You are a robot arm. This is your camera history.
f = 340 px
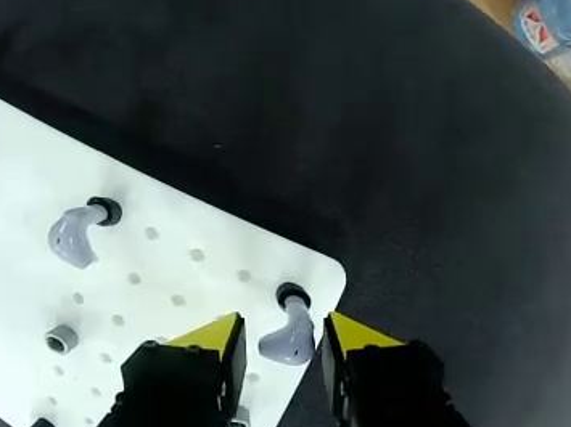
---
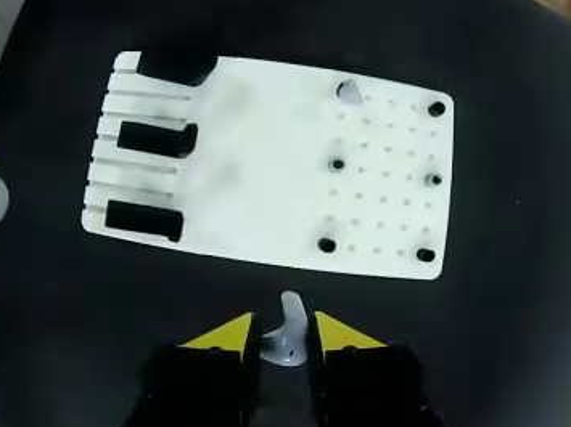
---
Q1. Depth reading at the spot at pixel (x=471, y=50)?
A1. about 10.4 inches

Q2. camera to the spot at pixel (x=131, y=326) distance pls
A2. about 10.0 inches

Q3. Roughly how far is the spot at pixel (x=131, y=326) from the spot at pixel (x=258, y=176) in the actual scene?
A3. about 6.5 inches

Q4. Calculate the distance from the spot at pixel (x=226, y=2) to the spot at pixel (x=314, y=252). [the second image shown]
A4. about 9.2 inches

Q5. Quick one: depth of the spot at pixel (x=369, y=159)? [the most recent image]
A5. about 10.0 inches

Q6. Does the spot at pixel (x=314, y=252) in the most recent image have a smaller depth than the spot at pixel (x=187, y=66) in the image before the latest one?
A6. no

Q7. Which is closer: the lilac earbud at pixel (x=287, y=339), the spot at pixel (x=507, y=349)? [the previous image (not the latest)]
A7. the lilac earbud at pixel (x=287, y=339)

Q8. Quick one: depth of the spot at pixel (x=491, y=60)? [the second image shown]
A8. about 10.4 inches

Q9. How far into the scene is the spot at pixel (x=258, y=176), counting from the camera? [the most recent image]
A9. about 9.9 inches

